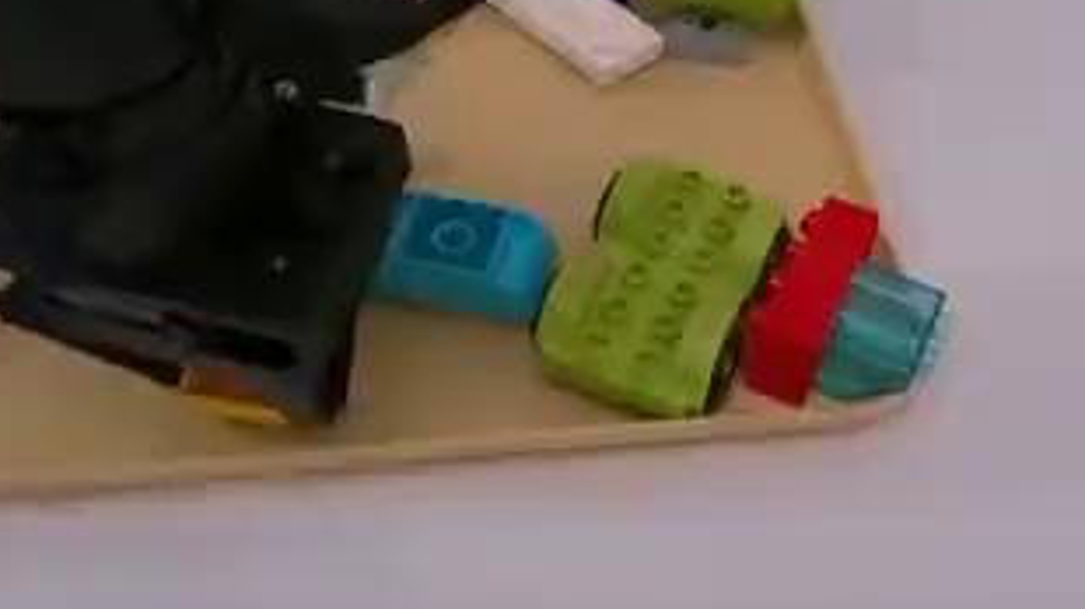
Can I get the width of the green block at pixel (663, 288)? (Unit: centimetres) 5.9
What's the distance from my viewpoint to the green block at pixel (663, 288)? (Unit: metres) 0.436
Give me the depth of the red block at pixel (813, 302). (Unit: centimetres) 42.4
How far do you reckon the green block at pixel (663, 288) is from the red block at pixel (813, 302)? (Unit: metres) 0.048
